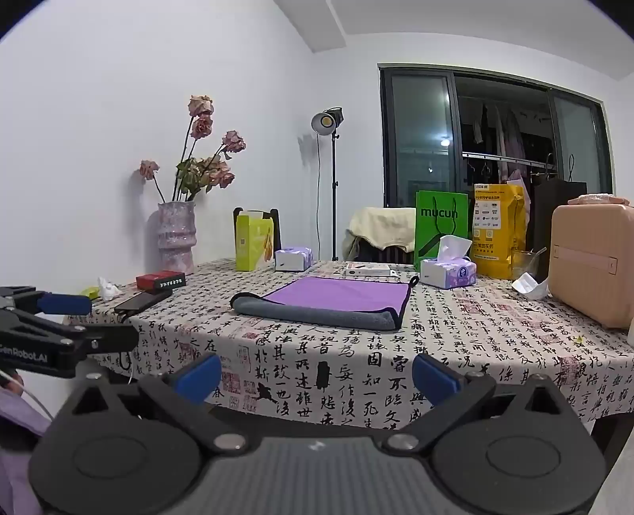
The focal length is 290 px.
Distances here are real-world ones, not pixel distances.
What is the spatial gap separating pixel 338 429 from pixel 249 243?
678 mm

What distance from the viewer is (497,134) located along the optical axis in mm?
2714

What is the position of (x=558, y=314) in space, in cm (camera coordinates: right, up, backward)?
(50.1, -6.1, -46.4)

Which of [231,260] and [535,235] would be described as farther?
[231,260]

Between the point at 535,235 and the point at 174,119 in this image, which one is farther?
the point at 174,119

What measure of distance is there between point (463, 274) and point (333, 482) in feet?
2.47

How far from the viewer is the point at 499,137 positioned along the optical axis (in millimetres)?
2702

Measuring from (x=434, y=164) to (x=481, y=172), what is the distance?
1.05m

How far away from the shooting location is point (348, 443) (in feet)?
0.19

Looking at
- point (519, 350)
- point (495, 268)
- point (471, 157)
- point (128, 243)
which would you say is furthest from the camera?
point (471, 157)

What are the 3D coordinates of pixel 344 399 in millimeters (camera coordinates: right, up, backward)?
(35, -154, -377)

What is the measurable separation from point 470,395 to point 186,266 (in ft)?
3.06

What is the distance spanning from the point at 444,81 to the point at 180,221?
2459 millimetres

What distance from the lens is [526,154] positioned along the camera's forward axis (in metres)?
2.78

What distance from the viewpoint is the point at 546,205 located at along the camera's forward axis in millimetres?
661

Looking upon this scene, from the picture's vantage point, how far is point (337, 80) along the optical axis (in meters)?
2.12

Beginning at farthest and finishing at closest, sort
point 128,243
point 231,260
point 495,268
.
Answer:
point 231,260 > point 495,268 > point 128,243

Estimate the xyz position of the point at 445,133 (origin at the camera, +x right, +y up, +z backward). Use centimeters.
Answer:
(107.7, 129.0, -209.6)

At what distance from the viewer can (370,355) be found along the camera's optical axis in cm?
36.0

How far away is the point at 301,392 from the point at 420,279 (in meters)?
0.50

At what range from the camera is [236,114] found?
4.036ft

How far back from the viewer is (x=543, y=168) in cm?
238.1

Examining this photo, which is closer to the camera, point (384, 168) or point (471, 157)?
point (384, 168)
